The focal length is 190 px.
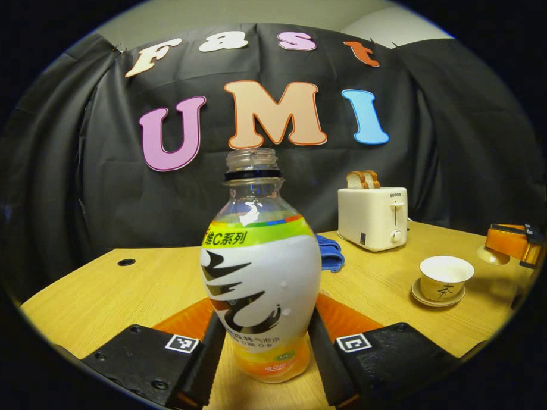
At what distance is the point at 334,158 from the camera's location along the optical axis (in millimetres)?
699

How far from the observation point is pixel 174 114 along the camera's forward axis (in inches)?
23.58

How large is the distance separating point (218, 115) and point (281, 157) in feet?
0.983

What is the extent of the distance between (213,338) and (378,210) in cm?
44.1

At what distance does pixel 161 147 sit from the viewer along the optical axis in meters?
0.612

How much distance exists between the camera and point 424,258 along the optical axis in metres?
0.326

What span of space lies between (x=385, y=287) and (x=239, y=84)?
82.6cm

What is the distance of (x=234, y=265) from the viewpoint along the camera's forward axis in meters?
0.078

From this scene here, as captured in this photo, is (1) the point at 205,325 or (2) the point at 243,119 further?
(2) the point at 243,119

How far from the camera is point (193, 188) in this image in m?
0.642

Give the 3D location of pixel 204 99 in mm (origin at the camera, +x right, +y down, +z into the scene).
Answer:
(-260, -460, 591)

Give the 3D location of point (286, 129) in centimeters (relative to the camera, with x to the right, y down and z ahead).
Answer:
(5.0, -31.6, 65.1)

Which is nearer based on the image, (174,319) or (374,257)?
(174,319)

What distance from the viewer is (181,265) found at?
41.0cm

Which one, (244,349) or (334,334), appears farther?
(244,349)

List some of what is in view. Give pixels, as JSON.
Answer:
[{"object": "teacup", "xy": [446, 277]}, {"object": "uncapped water bottle", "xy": [260, 271]}]

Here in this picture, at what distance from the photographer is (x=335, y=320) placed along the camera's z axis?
0.090 m

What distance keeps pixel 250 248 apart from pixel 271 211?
2.3cm
